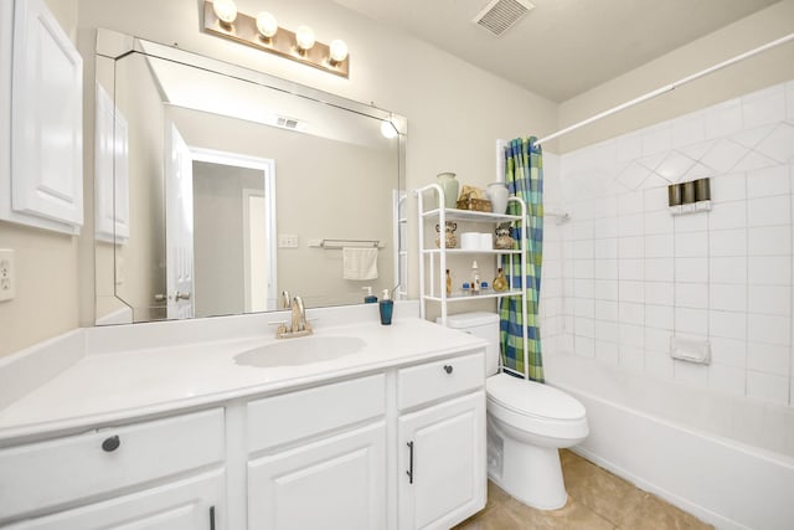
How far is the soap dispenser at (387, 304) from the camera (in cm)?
146.4
